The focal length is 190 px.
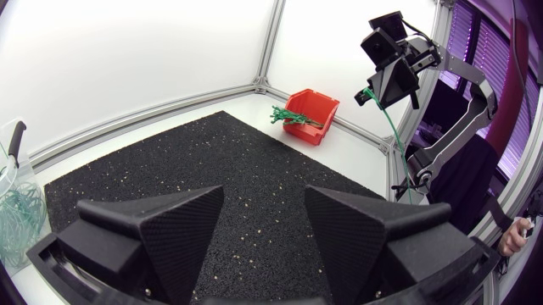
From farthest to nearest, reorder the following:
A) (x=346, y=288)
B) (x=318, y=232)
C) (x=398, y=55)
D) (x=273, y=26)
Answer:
(x=273, y=26)
(x=398, y=55)
(x=318, y=232)
(x=346, y=288)

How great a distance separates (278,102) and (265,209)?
0.645m

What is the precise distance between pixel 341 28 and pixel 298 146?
554 mm

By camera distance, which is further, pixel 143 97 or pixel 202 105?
pixel 202 105

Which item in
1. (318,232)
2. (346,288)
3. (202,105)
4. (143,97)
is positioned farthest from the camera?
(202,105)

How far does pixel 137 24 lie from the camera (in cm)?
35.8

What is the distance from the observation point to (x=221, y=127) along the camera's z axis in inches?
21.93

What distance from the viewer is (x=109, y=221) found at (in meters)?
0.038

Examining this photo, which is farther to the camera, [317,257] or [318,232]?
[317,257]

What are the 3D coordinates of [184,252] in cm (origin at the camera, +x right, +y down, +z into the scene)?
(-3.1, 4.5, 6.1)

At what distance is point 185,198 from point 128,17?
1.711 ft

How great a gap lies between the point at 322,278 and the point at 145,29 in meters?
0.679

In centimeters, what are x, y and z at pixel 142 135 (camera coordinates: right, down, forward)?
(-32.8, -0.6, 45.0)

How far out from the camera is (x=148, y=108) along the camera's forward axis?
506 mm

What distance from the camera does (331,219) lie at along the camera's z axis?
0.250ft

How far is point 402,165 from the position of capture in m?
0.572

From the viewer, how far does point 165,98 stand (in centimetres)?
57.0

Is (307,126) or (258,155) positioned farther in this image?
(307,126)

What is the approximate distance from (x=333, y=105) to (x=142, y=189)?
0.674 meters

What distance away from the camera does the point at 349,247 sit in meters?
0.061

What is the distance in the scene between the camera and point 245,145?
0.507 meters

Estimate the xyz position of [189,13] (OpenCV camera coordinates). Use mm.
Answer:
(-231, -388, 478)

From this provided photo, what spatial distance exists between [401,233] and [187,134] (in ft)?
1.661
